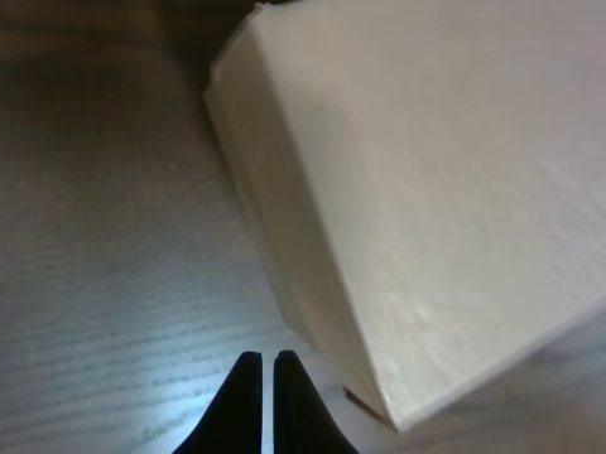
how far away is the surface at (347,363) from the camera in this shot
Answer: 5.5 inches
What's the depth of the surface at (504,56) in this frame?
Answer: 5.7 inches
Can you measure the surface at (557,347) to the surface at (347,363)?
Answer: 9.6 inches
Distance from the surface at (504,56) to the surface at (71,381)?
Answer: 9.0 inches
